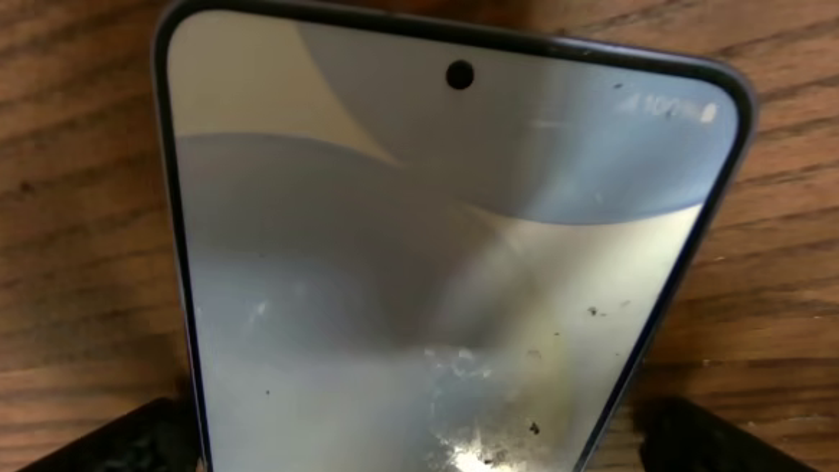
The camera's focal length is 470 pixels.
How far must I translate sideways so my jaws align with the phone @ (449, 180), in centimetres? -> Just about 0.8 centimetres right.
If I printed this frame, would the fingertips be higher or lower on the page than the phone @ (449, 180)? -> The fingertips are lower in the frame.
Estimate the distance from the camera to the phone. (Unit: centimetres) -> The phone sits about 6.8 centimetres away.
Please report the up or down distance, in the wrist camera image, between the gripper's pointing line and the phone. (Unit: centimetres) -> 5.3 centimetres up in the tool frame.
